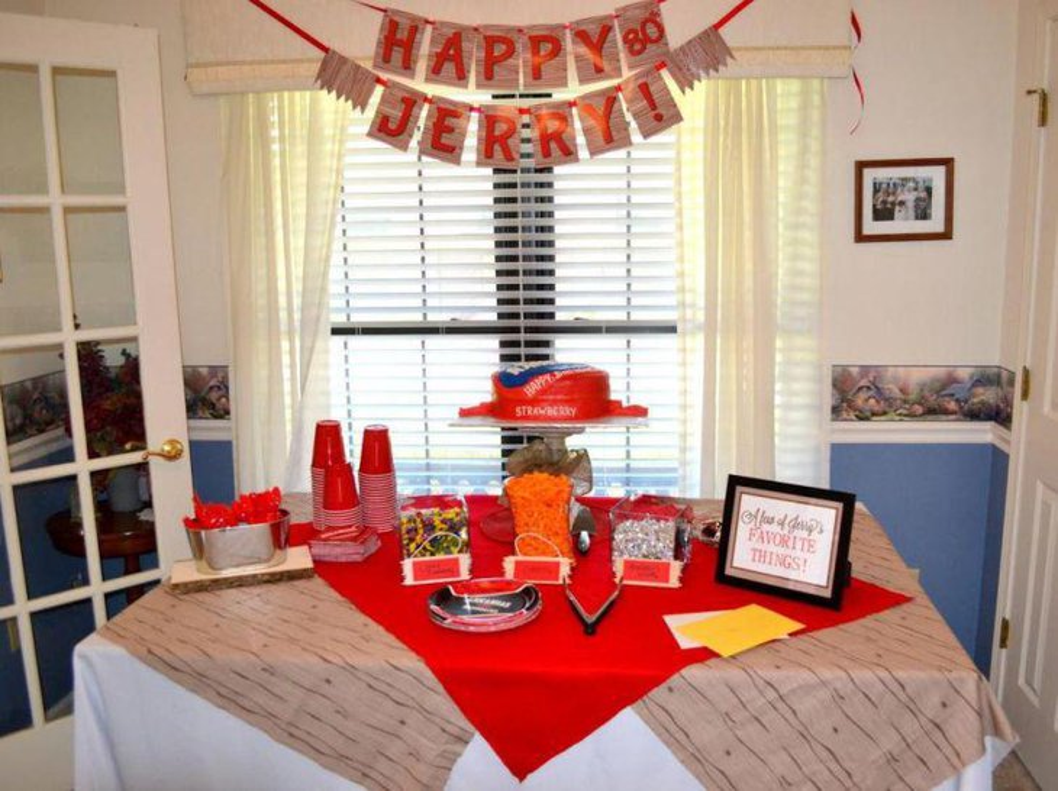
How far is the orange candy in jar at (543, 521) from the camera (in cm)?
191.0
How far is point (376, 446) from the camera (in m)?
2.041
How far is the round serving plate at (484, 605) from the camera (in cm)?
169.1
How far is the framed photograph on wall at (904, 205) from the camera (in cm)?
291.6
